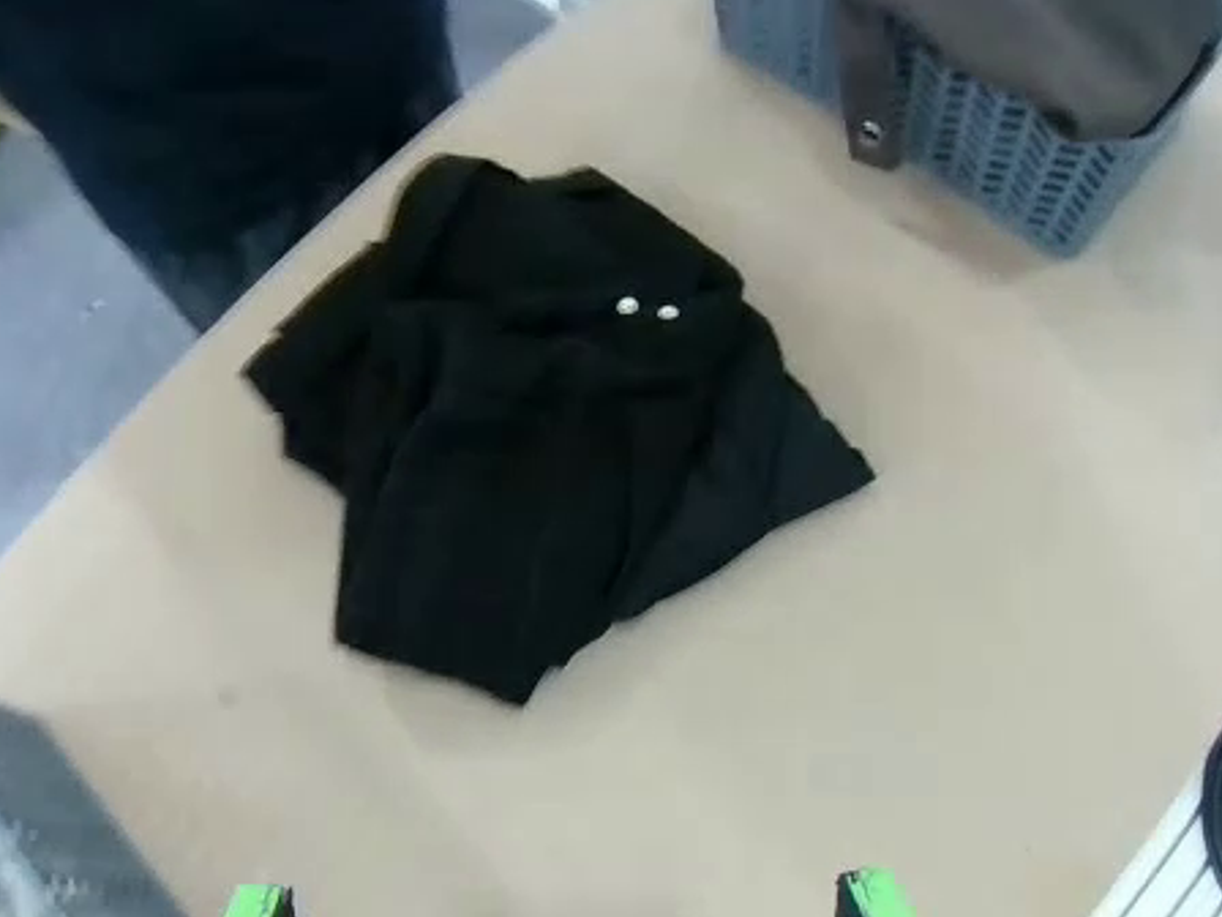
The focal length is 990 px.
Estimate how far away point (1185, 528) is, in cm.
45.8
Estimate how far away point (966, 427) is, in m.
0.493
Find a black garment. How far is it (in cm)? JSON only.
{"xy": [555, 416], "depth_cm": 43.9}
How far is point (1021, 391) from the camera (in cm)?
49.3
